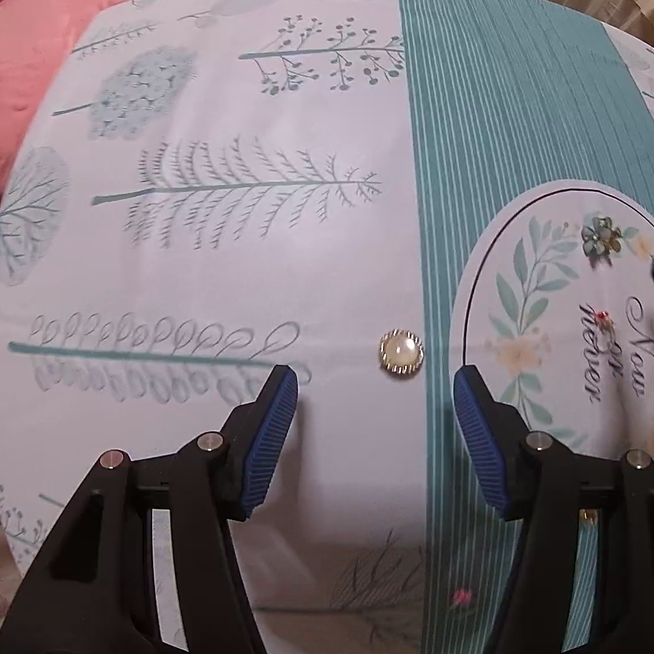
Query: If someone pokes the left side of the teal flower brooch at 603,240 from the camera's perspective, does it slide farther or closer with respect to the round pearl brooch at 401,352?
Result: farther
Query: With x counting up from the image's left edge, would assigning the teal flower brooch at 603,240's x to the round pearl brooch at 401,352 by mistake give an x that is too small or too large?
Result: too large
